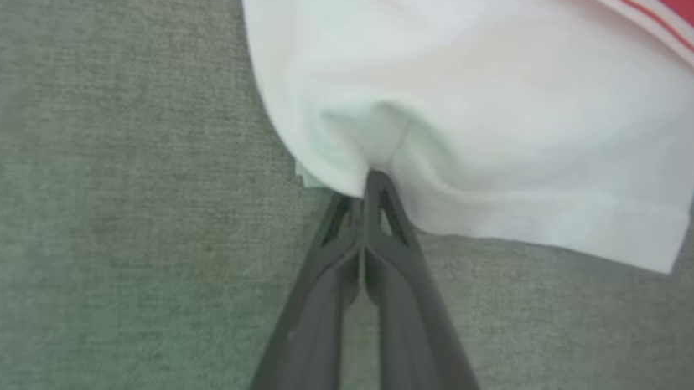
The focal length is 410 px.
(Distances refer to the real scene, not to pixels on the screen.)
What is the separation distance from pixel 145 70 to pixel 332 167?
0.052 meters

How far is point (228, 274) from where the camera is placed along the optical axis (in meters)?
0.099

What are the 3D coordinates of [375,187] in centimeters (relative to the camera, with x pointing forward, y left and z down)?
(9.5, -0.7, -0.2)

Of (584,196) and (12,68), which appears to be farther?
(584,196)

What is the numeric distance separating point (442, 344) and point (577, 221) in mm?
75

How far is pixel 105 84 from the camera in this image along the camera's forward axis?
0.097 meters

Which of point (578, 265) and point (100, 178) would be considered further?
point (578, 265)

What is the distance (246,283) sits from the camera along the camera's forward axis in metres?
0.100

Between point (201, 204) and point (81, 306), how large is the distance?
3.4 cm

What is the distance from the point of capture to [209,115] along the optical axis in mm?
101

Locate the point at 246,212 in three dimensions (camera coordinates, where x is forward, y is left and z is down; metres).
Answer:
(0.101, 0.025, 0.004)

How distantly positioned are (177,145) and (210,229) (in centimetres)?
2.2

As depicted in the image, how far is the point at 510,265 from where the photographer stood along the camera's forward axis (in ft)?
0.371

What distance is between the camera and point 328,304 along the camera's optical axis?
0.071 metres

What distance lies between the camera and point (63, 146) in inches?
3.68

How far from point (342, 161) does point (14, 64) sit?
0.080m

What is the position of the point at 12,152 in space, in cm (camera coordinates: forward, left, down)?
(9.1, 7.6, -1.0)

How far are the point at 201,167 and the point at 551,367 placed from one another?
0.360ft

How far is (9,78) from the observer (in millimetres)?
92

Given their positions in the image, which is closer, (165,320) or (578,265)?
(165,320)

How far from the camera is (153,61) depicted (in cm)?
10.0
